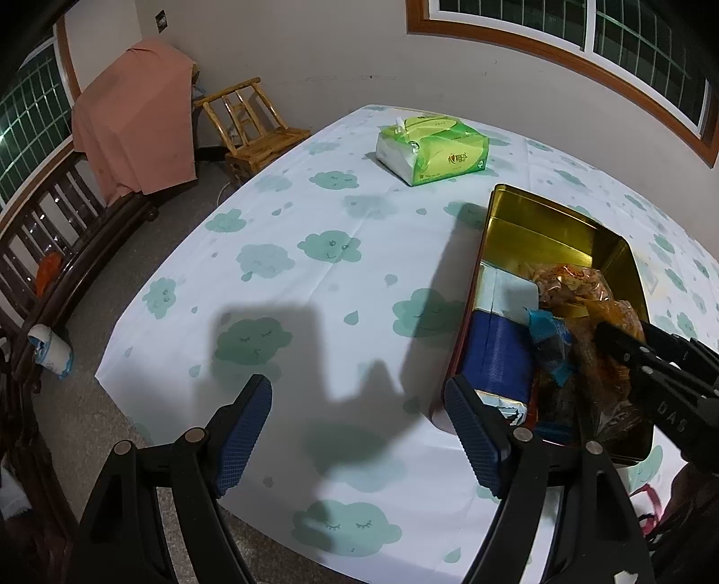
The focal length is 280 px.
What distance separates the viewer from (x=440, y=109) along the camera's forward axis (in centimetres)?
96.9

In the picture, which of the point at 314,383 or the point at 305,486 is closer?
the point at 305,486

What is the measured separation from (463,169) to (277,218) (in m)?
0.251

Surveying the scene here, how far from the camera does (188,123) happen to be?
1.267 m

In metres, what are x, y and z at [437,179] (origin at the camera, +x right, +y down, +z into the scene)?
(0.101, -0.162, 0.319)

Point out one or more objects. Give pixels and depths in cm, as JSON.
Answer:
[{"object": "cloud-print tablecloth", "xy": [314, 279], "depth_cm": 25.0}]

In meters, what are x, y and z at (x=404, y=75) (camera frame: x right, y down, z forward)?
(0.205, -1.020, 0.904)

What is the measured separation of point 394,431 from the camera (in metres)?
0.171

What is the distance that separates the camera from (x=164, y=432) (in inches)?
6.78

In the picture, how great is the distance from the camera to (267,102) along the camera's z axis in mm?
1171

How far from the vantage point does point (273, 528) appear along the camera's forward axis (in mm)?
135

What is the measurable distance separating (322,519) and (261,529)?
0.046 m

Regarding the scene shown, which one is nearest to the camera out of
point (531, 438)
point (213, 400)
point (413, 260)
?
point (531, 438)

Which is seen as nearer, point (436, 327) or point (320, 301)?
point (436, 327)

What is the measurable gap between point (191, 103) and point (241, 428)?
6.693 feet

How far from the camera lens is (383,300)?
0.758ft

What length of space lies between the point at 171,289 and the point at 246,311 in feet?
0.370

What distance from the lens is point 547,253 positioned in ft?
0.804
